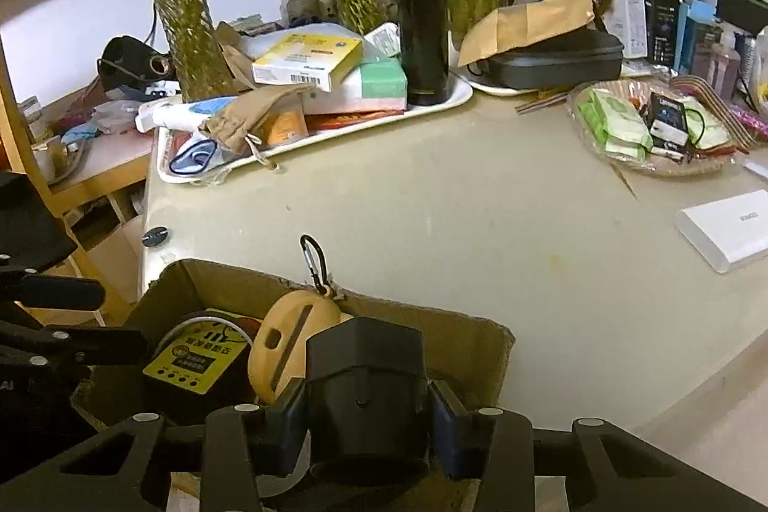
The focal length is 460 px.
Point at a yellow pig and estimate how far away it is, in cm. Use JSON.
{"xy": [281, 345], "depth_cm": 25.2}
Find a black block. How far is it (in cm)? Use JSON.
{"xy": [367, 394], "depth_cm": 11.3}
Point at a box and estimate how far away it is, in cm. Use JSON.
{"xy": [474, 339], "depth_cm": 25.0}
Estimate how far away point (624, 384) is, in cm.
28.6
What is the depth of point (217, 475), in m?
0.068
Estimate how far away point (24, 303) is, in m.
0.200
